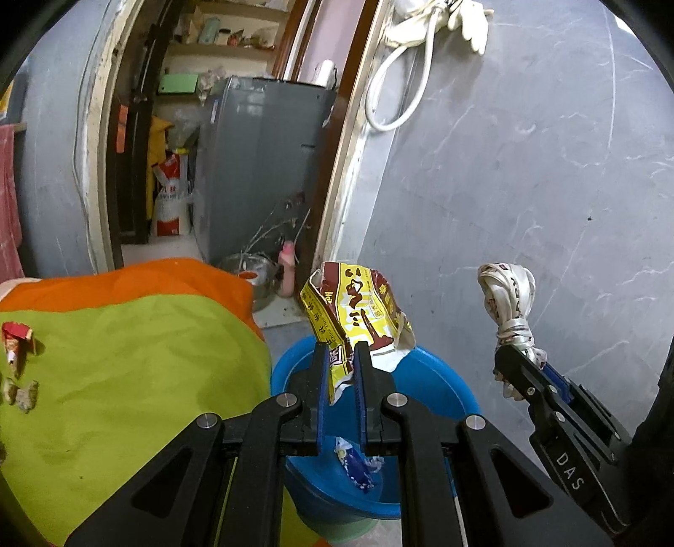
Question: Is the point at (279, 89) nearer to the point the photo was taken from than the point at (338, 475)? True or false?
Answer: False

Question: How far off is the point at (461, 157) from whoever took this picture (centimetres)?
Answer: 52.6 centimeters

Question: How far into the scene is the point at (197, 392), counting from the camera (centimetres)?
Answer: 12.7 centimeters

